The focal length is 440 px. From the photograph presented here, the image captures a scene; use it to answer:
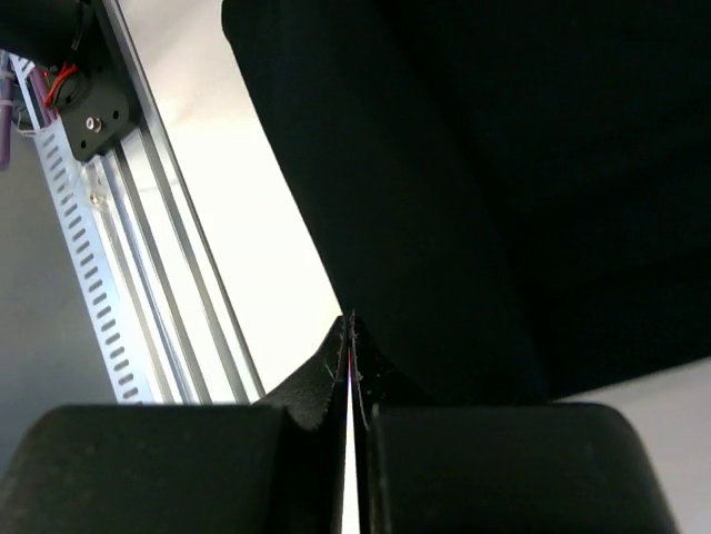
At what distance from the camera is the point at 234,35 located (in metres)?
0.25

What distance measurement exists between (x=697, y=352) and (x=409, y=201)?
0.14 meters

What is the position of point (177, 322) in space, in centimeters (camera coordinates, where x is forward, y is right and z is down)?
(30.2, -12.3, 3.8)

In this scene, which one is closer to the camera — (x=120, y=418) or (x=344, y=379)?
(x=120, y=418)

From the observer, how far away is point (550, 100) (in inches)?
7.73

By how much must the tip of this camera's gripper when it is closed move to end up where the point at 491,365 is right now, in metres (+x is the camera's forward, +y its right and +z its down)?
(0.045, 0.064, 0.023)

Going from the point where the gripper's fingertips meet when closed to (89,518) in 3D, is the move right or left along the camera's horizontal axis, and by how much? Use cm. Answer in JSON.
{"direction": "left", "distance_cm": 1.6}

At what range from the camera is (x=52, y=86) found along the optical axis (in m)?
0.33

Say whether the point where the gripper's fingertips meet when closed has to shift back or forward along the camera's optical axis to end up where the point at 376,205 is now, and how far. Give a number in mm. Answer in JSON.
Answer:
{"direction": "forward", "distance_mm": 62}

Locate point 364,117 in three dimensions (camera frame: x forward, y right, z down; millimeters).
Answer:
(211, 6, -73)

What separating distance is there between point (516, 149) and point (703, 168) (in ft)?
0.24

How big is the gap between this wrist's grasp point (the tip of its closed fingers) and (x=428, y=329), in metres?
0.07

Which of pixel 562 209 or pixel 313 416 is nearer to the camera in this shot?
pixel 313 416

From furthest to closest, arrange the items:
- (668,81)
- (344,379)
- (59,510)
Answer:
(668,81), (344,379), (59,510)

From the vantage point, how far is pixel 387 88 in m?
0.21

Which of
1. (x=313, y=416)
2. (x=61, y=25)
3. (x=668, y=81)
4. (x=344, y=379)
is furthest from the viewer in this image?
(x=61, y=25)

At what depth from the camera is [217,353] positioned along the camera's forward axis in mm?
289

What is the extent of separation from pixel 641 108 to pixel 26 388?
1.582 feet

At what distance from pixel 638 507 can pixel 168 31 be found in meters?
0.36

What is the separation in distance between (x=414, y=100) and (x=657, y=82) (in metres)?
0.10

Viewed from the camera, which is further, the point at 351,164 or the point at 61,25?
the point at 61,25

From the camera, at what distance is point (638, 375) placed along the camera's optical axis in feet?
0.62

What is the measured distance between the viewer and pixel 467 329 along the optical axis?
19.7cm

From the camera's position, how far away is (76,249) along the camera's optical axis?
0.34m

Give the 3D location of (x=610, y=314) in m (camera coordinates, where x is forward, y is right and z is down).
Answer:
(0.192, 0.115, 0.021)

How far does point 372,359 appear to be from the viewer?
10.7 centimetres

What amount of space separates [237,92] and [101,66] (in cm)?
12.1
